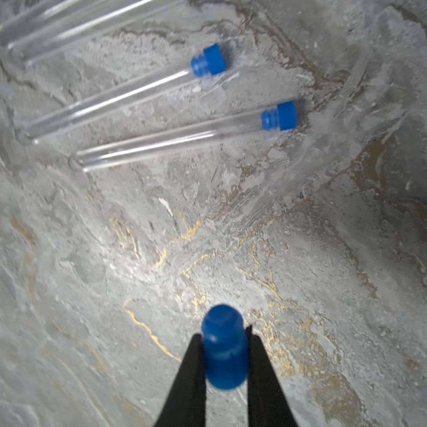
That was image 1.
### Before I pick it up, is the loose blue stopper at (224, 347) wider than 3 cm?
Nope.

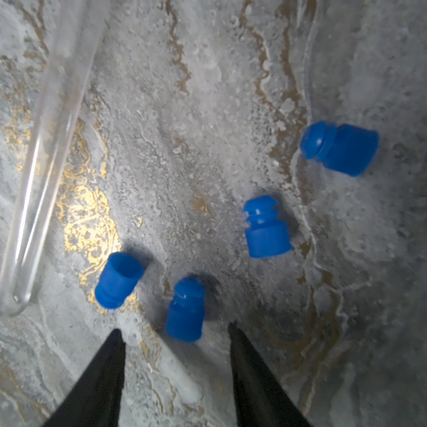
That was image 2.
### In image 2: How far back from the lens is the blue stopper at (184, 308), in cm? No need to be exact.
The blue stopper at (184, 308) sits about 10 cm away.

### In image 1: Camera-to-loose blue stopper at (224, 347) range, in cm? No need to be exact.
About 8 cm.

